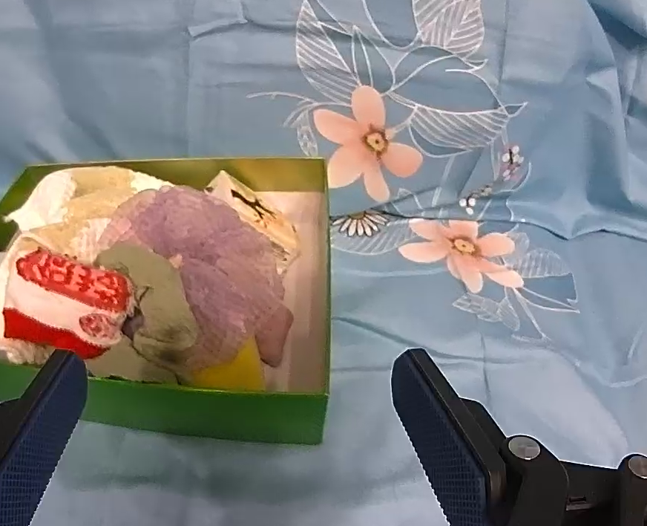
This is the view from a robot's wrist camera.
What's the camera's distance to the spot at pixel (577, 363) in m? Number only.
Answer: 0.317
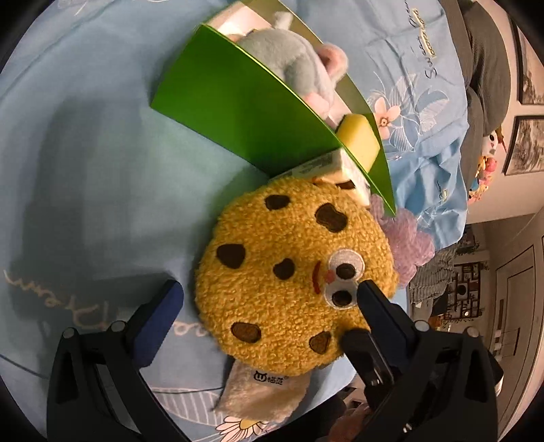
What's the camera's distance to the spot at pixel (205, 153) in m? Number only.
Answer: 0.136
